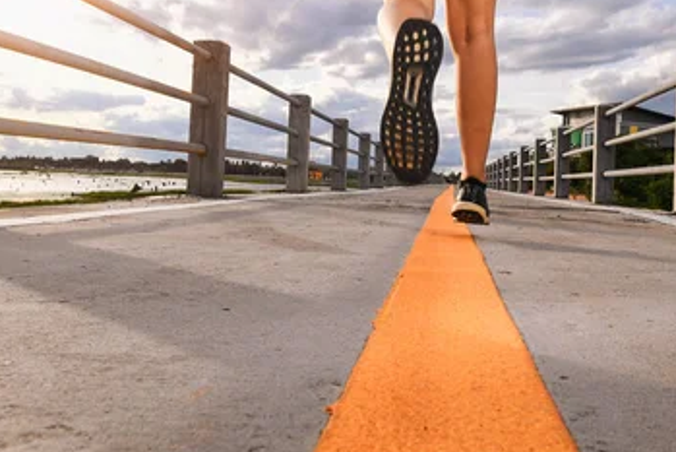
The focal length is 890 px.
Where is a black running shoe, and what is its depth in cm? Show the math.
Pixel: (413, 103)
Edge pixels: (407, 183), (419, 20)
Size in the image = sqrt((419 - 407)^2 + (183 - 20)^2) = 163 px
Real size ≈ 26.0 cm
Depth = focal length * real size / size in the image = 890 * 26.0 / 163 = 142.0 cm
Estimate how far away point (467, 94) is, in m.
1.74
